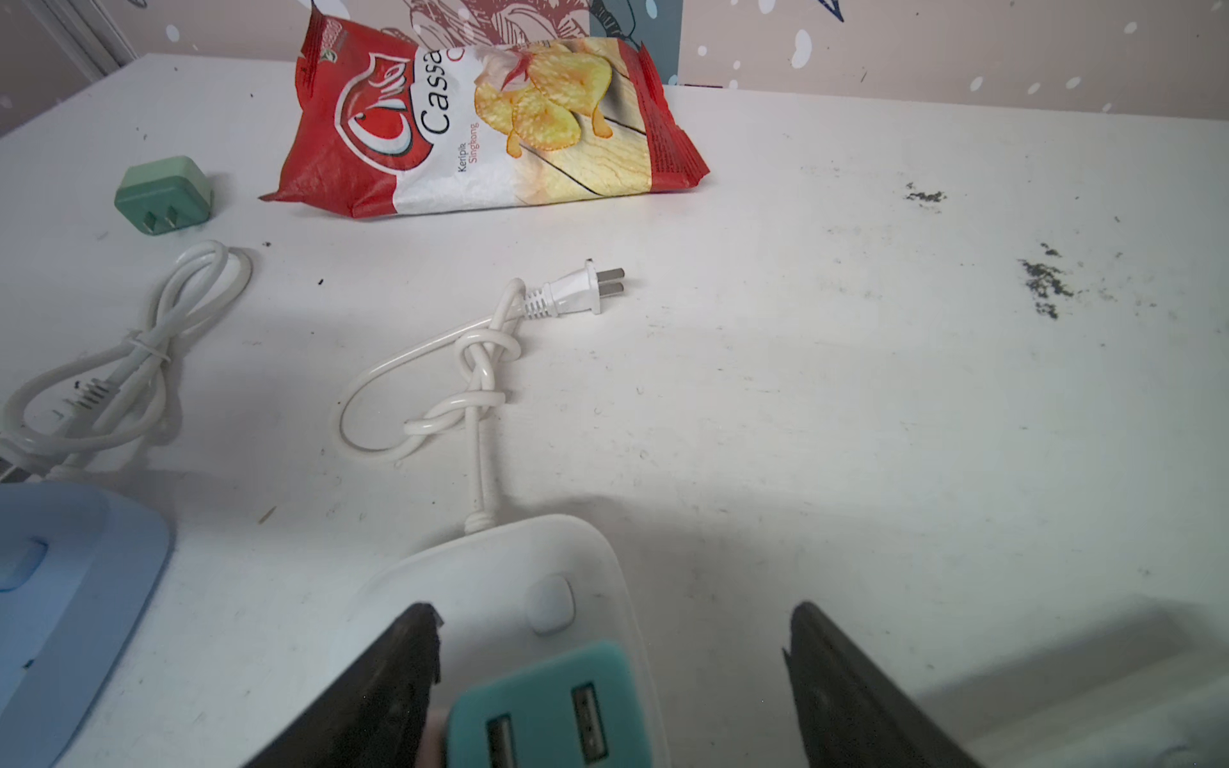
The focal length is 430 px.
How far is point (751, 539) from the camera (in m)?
0.183
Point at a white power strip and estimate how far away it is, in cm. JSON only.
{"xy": [506, 578], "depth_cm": 14.8}
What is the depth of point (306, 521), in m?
0.190
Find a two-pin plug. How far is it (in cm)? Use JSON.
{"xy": [578, 288], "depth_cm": 24.2}
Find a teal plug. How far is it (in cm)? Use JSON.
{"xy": [552, 704], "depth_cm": 9.1}
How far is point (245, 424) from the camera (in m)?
0.217
